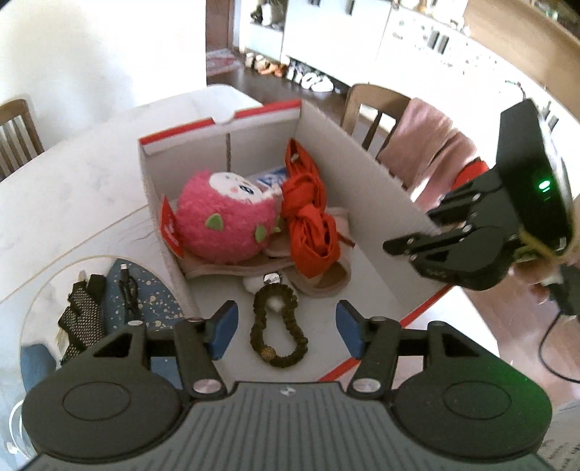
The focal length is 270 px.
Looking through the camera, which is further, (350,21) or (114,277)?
(350,21)

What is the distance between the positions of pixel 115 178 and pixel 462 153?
0.673 m

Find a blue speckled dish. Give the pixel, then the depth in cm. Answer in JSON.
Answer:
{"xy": [152, 301], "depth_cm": 25.9}

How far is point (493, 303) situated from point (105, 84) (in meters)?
2.194

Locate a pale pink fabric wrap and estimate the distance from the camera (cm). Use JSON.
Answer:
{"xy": [326, 283], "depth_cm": 26.9}

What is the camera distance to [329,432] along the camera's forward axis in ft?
0.145

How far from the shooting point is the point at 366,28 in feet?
4.574

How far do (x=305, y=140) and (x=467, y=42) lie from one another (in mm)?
1572

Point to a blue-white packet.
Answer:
[269, 179]

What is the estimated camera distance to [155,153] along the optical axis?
263 millimetres

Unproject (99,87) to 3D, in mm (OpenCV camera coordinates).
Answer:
(-779, -642, 792)

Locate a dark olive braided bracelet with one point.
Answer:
(278, 337)

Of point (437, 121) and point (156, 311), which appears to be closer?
point (156, 311)

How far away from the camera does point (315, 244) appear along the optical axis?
22.1 centimetres

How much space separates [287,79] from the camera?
7.110ft

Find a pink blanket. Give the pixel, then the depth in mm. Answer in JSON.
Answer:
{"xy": [428, 145], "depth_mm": 548}

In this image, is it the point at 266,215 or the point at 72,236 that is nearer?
the point at 266,215

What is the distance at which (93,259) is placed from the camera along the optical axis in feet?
0.893

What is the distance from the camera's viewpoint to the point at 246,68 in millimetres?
2256

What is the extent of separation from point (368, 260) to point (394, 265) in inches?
1.65

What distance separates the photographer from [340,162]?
0.307 metres

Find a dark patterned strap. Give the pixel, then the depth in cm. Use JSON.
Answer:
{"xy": [81, 319], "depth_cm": 21.8}

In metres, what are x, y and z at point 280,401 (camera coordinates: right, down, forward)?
(-0.001, 0.036, 0.054)
